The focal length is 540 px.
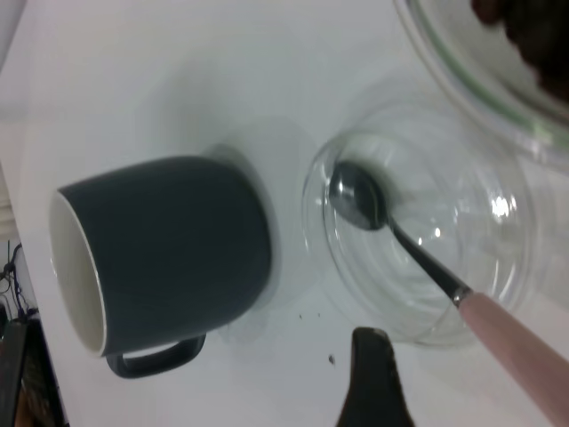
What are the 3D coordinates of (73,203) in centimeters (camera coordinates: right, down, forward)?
(-8.8, -0.6, 23.1)

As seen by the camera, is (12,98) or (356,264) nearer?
(356,264)

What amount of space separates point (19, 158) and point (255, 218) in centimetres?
53.0

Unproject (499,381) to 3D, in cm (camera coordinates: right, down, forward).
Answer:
(7.4, 5.5, 18.3)

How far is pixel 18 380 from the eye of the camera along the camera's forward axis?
3.801 ft

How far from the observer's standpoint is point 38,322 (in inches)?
46.74

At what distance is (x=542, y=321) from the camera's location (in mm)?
166

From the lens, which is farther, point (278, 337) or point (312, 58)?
point (278, 337)

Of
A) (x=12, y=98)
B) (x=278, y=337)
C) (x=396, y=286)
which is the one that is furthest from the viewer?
(x=12, y=98)

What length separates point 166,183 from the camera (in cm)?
24.9

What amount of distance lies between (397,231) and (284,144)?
7.3 cm

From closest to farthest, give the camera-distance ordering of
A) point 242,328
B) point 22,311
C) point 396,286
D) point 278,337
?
point 396,286 → point 278,337 → point 242,328 → point 22,311

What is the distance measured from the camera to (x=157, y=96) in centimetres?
33.9

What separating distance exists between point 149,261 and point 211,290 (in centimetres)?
3.3

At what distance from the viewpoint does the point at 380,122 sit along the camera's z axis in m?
0.199

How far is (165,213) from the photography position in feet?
0.783

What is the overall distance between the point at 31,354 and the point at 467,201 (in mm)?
1208

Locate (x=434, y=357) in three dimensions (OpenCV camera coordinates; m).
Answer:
(0.058, 0.052, 0.203)

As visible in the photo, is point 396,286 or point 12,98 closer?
point 396,286

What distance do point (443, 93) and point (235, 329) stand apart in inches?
7.80

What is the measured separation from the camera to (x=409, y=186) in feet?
0.638

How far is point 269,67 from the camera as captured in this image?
24.4 centimetres
